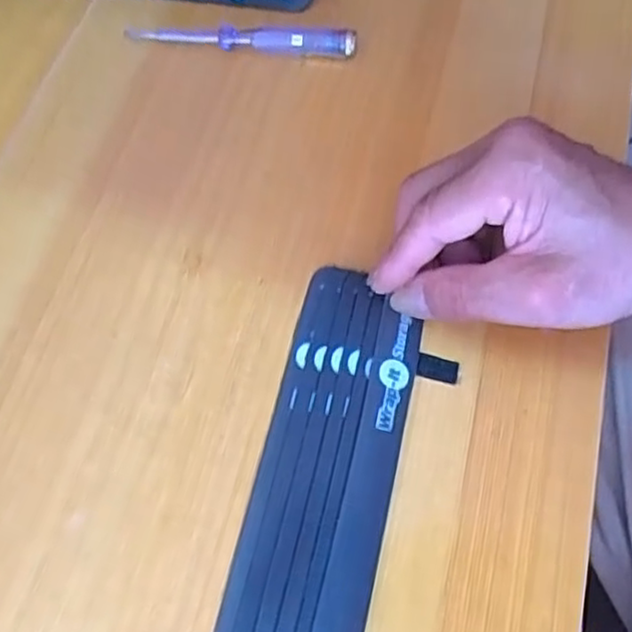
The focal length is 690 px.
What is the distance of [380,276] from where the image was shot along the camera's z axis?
290 mm

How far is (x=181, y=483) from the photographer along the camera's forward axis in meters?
0.28

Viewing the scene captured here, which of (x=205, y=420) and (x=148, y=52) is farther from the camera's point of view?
(x=148, y=52)

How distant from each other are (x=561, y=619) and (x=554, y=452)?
0.199 feet

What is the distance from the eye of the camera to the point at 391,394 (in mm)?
286

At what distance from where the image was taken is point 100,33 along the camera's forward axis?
14.55 inches

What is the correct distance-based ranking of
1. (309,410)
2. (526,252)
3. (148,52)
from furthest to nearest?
(148,52) → (309,410) → (526,252)

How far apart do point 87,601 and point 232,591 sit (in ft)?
0.17

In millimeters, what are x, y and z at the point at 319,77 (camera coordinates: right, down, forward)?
(2, -125, 361)

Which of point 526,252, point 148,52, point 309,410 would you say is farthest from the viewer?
point 148,52

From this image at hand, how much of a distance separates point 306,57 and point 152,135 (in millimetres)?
91

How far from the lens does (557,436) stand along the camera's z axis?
0.28m

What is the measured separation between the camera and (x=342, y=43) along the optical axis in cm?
35.8

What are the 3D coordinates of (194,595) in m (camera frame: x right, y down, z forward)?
(-0.045, 0.103, 0.261)

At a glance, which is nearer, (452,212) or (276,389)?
(452,212)

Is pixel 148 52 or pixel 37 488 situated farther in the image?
pixel 148 52

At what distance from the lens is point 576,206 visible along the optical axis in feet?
0.80

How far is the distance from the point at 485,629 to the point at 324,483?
3.08 inches

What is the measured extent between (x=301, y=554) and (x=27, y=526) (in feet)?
0.35

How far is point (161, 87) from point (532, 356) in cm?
22.7

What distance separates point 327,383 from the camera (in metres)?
0.29

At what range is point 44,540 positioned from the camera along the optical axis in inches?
10.57

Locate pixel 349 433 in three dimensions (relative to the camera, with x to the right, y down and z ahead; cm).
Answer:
(1.4, 4.7, 28.2)
